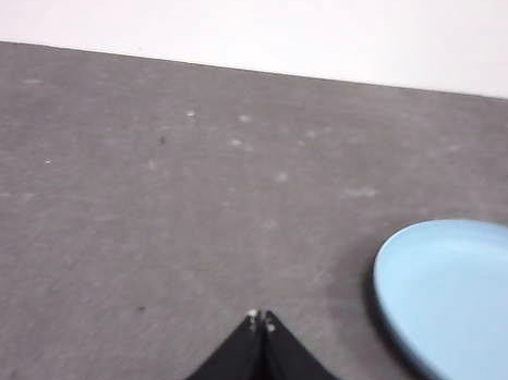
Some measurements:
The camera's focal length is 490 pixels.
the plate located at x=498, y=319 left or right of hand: right
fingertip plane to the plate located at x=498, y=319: 188 mm
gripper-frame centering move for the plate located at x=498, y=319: right: 166 mm, down: 110 mm
